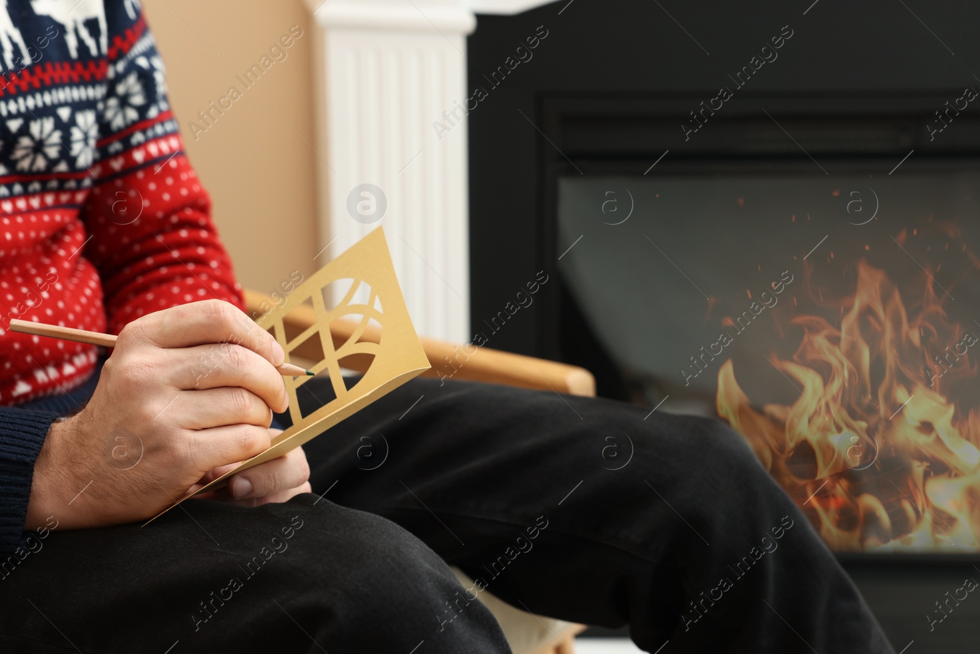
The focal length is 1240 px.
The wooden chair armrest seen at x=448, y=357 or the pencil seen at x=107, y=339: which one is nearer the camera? the pencil
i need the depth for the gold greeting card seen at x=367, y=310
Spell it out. sixty centimetres
